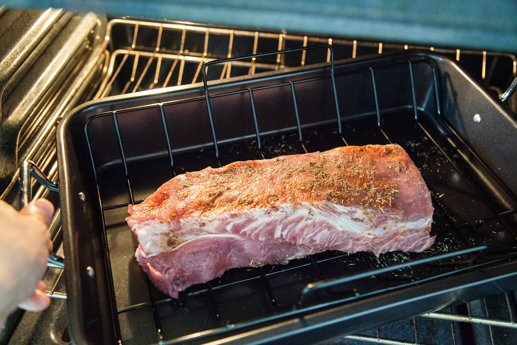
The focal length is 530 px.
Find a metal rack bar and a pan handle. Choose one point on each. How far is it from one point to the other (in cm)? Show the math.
Metal rack bar: at (274, 86), depth ≈ 50.5 cm
Pan handle: at (27, 197), depth ≈ 36.9 cm
Gap across the image ≈ 20.4 cm
Depth gap = 50.5 − 36.9 = 13.6 cm
Straight-line distance = √(gap across the image² + depth gap²) = √(20.4² + 13.6²) = 24.5 cm
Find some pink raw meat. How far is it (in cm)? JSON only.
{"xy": [281, 213], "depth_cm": 42.1}
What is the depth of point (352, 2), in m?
0.22
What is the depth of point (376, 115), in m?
0.56
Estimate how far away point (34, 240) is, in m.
0.29
